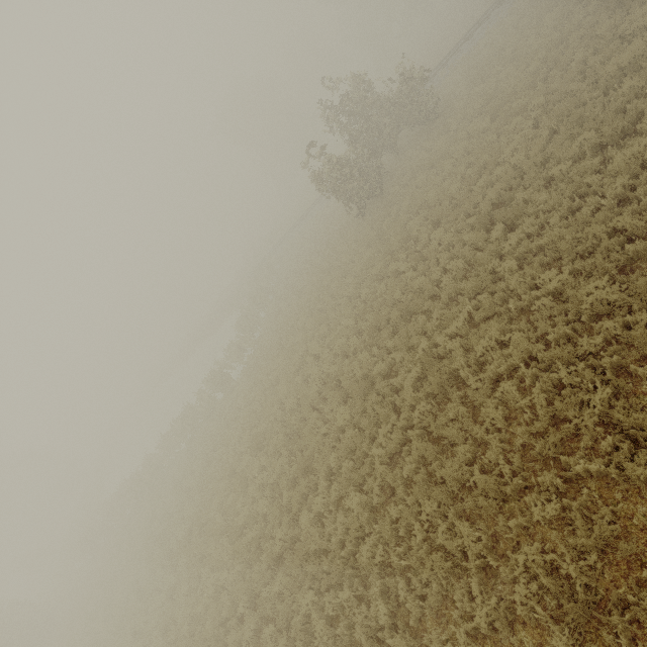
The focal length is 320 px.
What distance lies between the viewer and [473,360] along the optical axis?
28.2 feet

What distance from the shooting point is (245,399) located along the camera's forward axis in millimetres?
20094

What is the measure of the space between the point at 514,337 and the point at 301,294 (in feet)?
54.8

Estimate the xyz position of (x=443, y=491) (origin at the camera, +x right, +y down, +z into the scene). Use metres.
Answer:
(2.67, 3.76, 7.22)

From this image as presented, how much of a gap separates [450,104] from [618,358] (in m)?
21.5

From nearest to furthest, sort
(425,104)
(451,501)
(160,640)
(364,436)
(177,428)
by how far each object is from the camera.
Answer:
(451,501), (364,436), (160,640), (425,104), (177,428)

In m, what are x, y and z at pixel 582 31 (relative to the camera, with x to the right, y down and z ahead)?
(10.70, -12.03, 13.34)

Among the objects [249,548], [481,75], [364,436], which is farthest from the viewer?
[481,75]

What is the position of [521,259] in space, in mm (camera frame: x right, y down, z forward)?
(5852, -1901, 9578)

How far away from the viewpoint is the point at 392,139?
22234 millimetres

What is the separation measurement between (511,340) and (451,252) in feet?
18.1

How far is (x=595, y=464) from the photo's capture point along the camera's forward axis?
5504 millimetres

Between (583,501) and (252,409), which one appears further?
(252,409)

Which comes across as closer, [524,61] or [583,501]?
[583,501]

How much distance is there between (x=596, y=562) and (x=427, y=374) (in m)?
5.34

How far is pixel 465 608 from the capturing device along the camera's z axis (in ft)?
19.1

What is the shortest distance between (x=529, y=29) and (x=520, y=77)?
5.74m

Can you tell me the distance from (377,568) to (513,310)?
23.6ft

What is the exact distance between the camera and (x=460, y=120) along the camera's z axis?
61.0ft

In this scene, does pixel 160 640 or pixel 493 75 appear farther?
pixel 493 75
